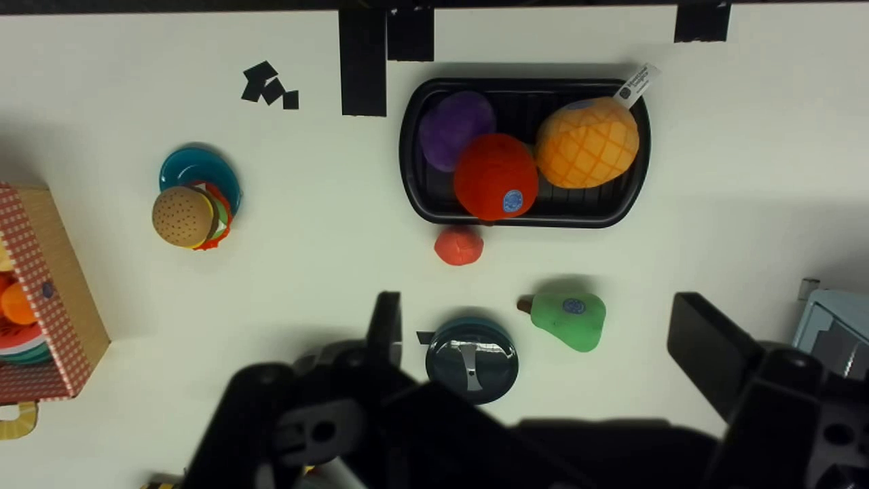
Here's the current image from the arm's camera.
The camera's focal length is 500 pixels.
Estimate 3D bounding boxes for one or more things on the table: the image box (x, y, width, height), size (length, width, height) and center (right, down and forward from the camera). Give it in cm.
1. green pear plush toy: [517, 293, 89, 59]; [8.8, 5.8, 6.1]; [14.5, 7.1, 56.7] cm

